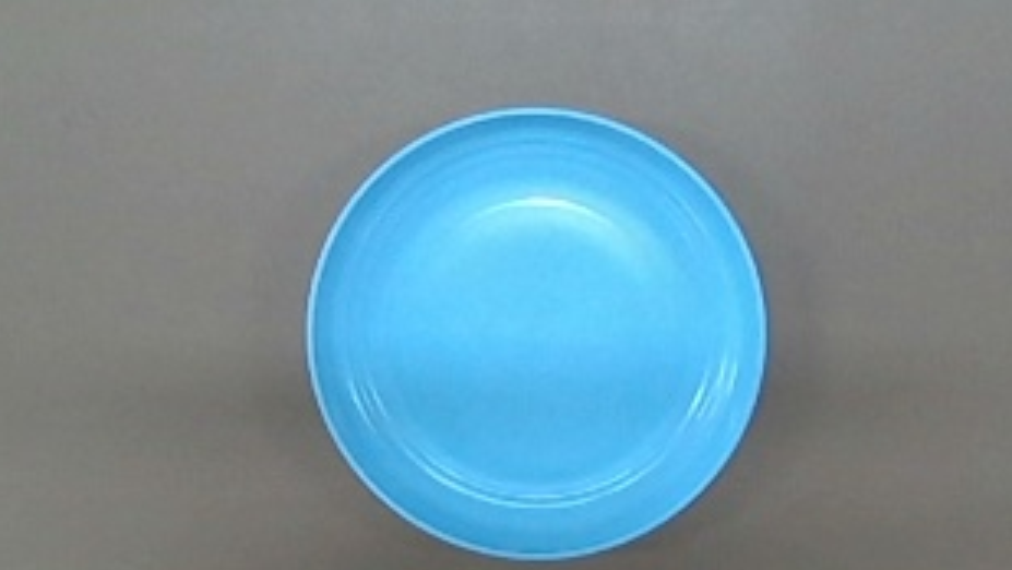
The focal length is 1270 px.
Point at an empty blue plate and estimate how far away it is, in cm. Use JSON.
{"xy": [542, 335], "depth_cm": 56.6}
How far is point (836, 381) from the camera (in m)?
0.57
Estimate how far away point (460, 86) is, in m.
0.55
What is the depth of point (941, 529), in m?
0.58
